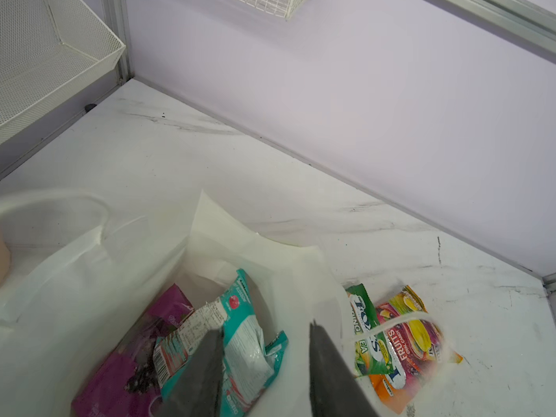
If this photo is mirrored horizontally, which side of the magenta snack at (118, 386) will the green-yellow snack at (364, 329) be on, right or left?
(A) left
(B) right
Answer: A
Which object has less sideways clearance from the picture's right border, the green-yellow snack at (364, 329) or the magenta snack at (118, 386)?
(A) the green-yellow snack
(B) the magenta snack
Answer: A
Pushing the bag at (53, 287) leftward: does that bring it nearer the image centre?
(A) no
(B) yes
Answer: A
